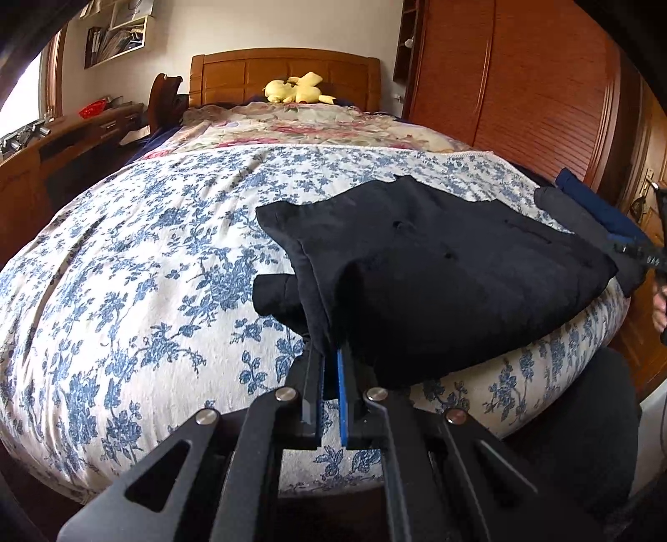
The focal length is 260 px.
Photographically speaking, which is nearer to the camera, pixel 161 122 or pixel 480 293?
pixel 480 293

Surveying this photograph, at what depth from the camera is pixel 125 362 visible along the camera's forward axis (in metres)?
0.133

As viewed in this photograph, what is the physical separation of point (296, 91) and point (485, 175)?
1.378m

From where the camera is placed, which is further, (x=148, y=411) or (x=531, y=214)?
(x=531, y=214)

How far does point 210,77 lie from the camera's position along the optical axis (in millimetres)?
1256

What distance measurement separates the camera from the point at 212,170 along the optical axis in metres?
0.486

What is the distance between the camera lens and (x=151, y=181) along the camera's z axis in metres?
0.442

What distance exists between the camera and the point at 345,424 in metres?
0.068

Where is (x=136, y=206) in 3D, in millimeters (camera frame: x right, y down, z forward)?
(-359, -129, 357)

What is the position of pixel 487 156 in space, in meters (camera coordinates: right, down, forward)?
(0.595, -0.460, 0.764)

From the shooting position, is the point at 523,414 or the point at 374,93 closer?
the point at 523,414

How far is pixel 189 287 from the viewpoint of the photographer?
212 millimetres

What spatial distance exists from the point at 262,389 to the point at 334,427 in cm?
4.9

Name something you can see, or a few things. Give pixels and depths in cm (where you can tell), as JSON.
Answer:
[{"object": "black garment", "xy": [437, 266]}, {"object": "floral bedspread", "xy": [125, 271], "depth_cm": 22.1}]

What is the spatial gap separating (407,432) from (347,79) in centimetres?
215.1

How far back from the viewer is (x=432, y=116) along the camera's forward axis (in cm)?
130.5

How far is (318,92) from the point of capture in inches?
55.77

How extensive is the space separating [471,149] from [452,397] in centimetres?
99.6
